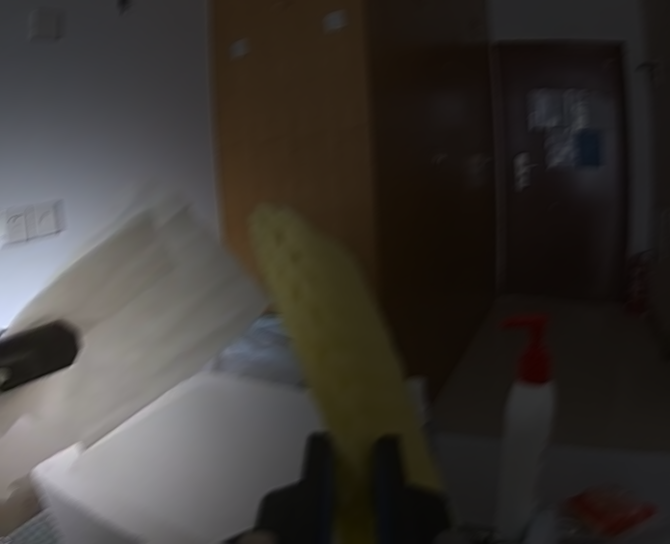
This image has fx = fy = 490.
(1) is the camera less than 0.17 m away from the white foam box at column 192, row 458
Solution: nope
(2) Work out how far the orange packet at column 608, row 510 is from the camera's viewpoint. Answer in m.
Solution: 0.34 m
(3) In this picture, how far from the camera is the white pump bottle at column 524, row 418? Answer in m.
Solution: 0.34 m
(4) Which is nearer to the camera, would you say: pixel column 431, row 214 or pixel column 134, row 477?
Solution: pixel column 134, row 477
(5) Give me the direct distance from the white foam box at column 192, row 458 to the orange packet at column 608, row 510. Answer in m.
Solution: 0.35 m
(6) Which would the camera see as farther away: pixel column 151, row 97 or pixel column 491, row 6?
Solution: pixel column 491, row 6
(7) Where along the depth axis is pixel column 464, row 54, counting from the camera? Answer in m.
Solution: 2.55 m
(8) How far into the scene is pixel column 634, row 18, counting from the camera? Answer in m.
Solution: 2.85 m
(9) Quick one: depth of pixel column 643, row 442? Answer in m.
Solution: 1.61 m
